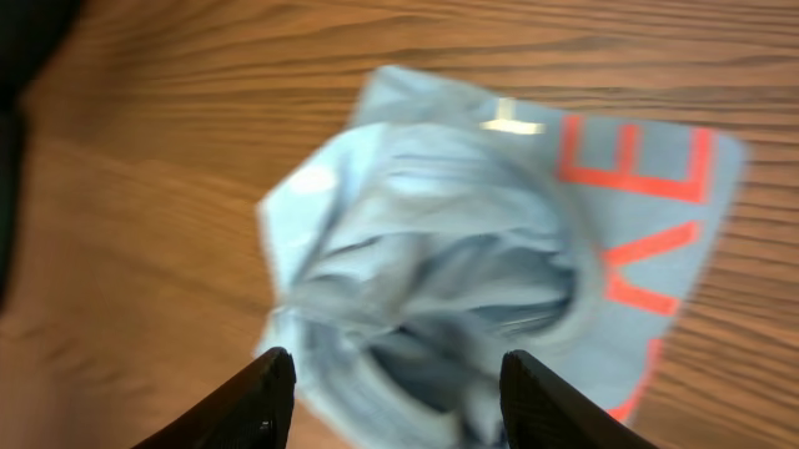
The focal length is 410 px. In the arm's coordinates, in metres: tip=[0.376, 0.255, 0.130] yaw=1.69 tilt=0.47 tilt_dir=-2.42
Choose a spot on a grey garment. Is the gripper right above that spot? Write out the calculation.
Grey garment: at (437, 245)
Going straight down, the gripper lands at: (458, 281)
Offset right in the image ≈ -0.010 m
Offset up in the image ≈ 0.018 m
Image right, in the arm's axes = (cos(yaw), sin(yaw)) = (cos(1.69), sin(1.69)) = (-0.119, 0.993)
Image up, in the arm's axes = (-sin(yaw), cos(yaw)) = (-0.993, -0.119)
Move = offset right * image right + offset up * image up = -0.010 * (-0.119, 0.993) + 0.018 * (-0.993, -0.119) = (-0.017, -0.012) m
Goal = tip + move = (0.376, 0.255) + (-0.017, -0.012) = (0.359, 0.243) m
Distance to move = sqrt((-0.017)^2 + (-0.012)^2) = 0.021 m
Lined up (within 0.02 m)? 0.021 >= 0.02, so no
